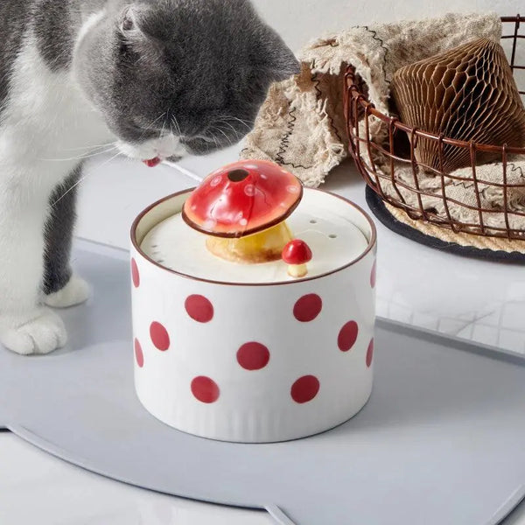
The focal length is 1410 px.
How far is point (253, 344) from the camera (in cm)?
92.3
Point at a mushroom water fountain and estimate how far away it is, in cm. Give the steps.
Pixel: (252, 307)
Opposite edges: (252, 160), (255, 441)
Apparent span = sqrt((255 - 252)**2 + (441 - 160)**2) = 281 px
Physical span ~ 18.9 cm
Distance from the camera = focal length * physical span / apparent span = 1410 * 18.9 / 281 = 94.8 cm
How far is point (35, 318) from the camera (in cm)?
107.9
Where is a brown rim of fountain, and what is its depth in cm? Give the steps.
Pixel: (230, 283)
Opposite edges: (132, 244), (374, 248)
Apparent span = sqrt((374 - 132)**2 + (248 - 244)**2) = 242 px
Physical span ~ 16.4 cm
Distance from the camera = focal length * physical span / apparent span = 1410 * 16.4 / 242 = 95.6 cm
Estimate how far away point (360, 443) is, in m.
0.958
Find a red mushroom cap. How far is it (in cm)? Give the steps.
Pixel: (242, 199)
Opposite edges: (182, 215), (300, 184)
Apparent span = sqrt((300 - 182)**2 + (215 - 184)**2) = 122 px
Physical span ~ 8.2 cm
Distance from the camera = focal length * physical span / apparent span = 1410 * 8.2 / 122 = 94.8 cm
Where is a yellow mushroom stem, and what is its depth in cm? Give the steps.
Pixel: (252, 246)
Opposite edges: (210, 251), (290, 240)
Apparent span = sqrt((290 - 210)**2 + (251 - 240)**2) = 81 px
Physical span ~ 5.5 cm
Distance from the camera = focal length * physical span / apparent span = 1410 * 5.5 / 81 = 95.7 cm
